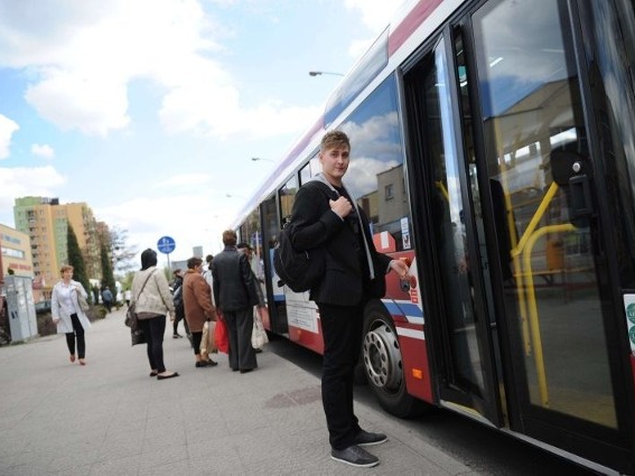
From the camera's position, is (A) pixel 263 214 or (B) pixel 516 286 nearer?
(B) pixel 516 286

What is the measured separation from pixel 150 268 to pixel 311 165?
9.61 feet

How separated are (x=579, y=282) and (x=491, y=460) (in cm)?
170

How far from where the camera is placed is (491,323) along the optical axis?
297 cm

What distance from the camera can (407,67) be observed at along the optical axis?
145 inches

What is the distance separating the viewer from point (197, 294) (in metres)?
8.25

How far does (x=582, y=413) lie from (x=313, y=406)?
2.96m

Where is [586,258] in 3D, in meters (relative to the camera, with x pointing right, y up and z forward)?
(1.15, -0.09, 2.34)

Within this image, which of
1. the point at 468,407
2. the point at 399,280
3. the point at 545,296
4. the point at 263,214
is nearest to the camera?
the point at 545,296

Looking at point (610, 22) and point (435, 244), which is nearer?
point (610, 22)

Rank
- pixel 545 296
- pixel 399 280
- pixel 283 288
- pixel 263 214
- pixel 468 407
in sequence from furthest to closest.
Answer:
pixel 263 214 > pixel 283 288 > pixel 399 280 > pixel 468 407 > pixel 545 296

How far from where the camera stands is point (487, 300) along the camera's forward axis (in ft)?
9.74

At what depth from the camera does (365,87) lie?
452cm

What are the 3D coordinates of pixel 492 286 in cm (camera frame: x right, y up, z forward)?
(94, -26, 294)

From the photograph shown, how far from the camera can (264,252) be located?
30.4ft

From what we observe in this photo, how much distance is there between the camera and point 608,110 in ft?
7.21

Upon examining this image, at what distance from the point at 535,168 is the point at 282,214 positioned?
217 inches

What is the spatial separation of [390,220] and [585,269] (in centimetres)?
188

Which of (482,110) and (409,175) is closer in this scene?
(482,110)

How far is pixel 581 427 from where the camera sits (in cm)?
246

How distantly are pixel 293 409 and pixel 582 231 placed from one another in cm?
338

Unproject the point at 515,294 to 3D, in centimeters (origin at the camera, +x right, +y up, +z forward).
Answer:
(101, -28, 280)

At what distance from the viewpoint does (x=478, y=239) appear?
9.77 feet
